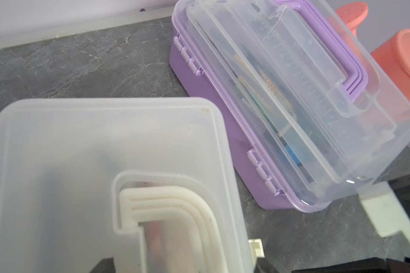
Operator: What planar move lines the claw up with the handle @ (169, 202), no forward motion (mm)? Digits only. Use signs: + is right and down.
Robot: [-6, -11]
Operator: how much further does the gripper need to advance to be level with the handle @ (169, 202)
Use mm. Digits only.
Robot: 33
